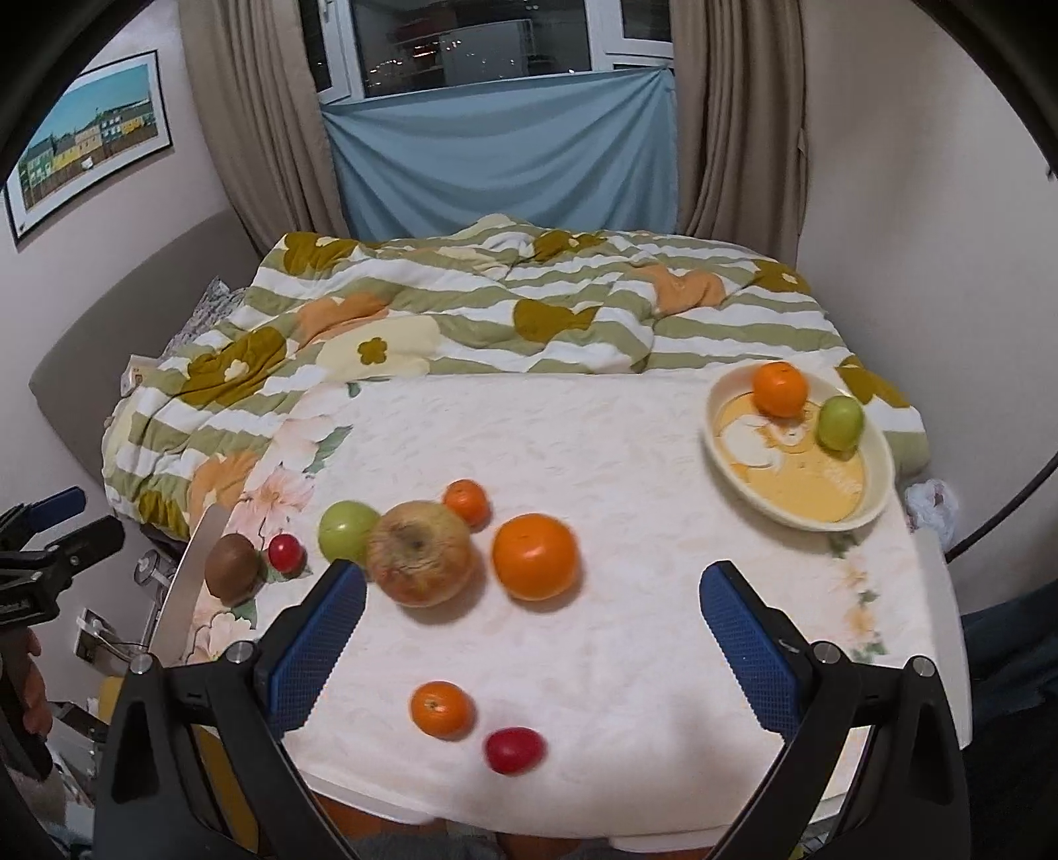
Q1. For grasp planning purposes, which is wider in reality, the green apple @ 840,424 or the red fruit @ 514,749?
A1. The green apple

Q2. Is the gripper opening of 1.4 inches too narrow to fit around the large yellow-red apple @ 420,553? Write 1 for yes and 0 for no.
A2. 1

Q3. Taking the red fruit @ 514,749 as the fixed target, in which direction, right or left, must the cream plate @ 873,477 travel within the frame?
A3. Left

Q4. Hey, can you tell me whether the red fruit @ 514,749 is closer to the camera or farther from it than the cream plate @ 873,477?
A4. Closer

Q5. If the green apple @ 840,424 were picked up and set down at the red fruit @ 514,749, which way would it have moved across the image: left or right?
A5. Left

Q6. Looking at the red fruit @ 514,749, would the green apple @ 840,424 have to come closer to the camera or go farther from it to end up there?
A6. Closer

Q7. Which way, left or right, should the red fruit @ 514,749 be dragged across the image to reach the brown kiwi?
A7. Left

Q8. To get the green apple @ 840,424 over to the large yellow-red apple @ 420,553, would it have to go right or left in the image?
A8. Left

